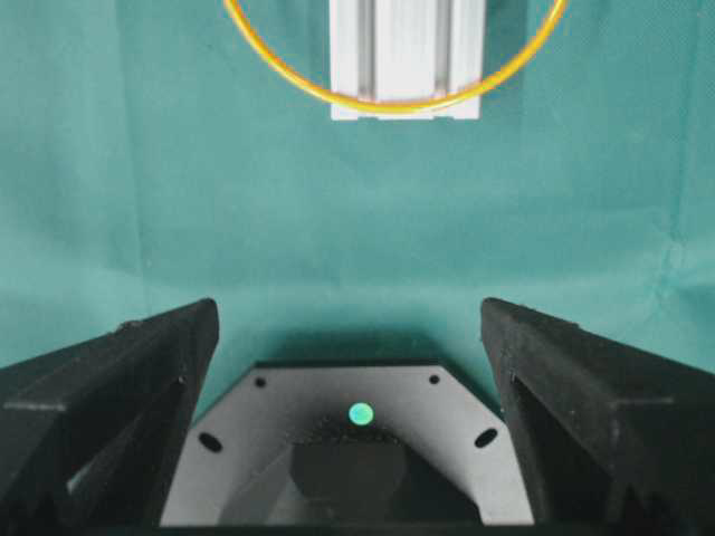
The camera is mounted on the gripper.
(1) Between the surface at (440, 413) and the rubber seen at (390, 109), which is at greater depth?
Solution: The surface at (440, 413).
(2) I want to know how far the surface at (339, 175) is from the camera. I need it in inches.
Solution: 13.7 in.
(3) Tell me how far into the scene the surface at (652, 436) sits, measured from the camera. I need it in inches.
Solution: 3.2 in.
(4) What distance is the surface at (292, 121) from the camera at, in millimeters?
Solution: 335 mm.
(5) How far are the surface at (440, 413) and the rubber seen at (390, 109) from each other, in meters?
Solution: 0.168 m.
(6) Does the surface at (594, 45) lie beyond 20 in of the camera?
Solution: No.
